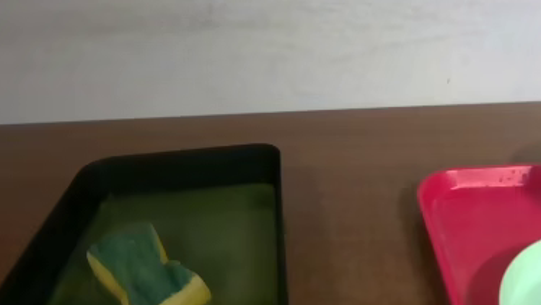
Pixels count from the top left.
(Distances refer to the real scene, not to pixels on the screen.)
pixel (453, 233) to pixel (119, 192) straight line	0.316 m
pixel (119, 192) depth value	0.473 m
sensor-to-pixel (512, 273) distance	0.298 m
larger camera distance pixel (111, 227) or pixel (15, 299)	Pixel (111, 227)
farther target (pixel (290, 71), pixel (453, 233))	Pixel (290, 71)
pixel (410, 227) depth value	0.388 m
